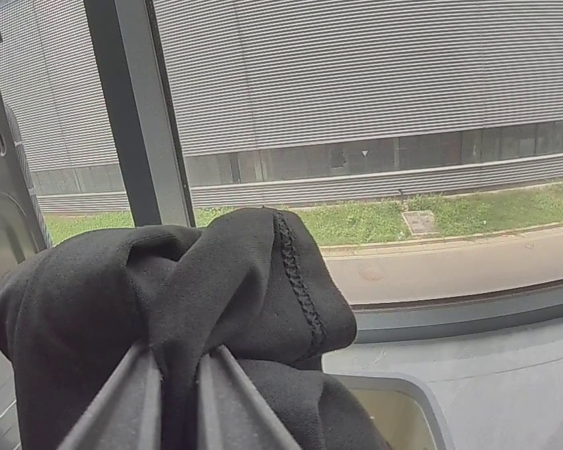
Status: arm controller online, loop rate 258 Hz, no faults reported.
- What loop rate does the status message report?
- The reported loop rate is 258 Hz.
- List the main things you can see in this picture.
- Black fabric, gripper fingers, window, container, grass, pavement, building
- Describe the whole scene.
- Two gripper fingers are at a bunched piece of black fabric with a visible seam, above a light-coloured surface with a container on it. Behind it is a window with a dark frame. Outside there is a paved strip, some green grass and a large grey building with a ribbed wall.
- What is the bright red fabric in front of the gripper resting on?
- The fabric in front of the gripper is black, not red.
- Give the depth of the cloth near (x=169, y=311) relative to the camera. Reply in plain English.
- Estimated at 7.9 centimeters.
